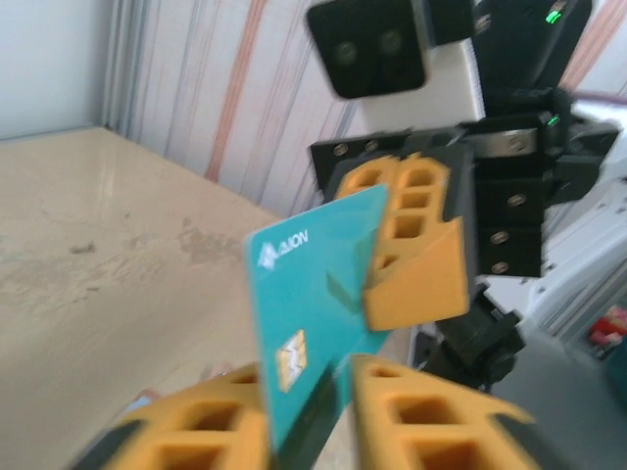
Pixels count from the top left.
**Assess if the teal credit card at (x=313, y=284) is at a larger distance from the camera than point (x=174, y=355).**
nope

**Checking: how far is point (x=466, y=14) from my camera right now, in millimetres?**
130 mm

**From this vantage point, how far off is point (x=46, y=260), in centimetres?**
44 cm

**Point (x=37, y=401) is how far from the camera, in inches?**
12 in

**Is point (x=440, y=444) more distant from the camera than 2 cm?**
yep

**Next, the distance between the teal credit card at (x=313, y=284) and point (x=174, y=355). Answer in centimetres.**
36 cm

